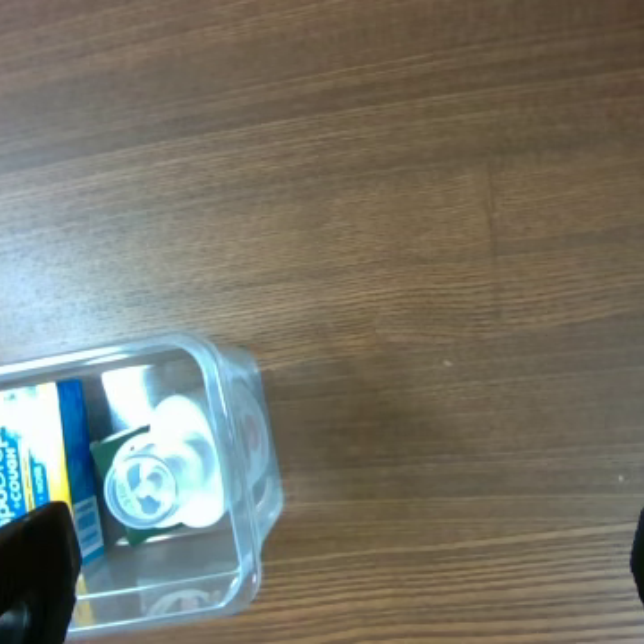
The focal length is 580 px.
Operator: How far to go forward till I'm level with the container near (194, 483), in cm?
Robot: approximately 18.7 cm
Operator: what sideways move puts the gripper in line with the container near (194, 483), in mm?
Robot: left 101 mm
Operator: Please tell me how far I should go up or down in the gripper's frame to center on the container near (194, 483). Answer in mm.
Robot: down 150 mm
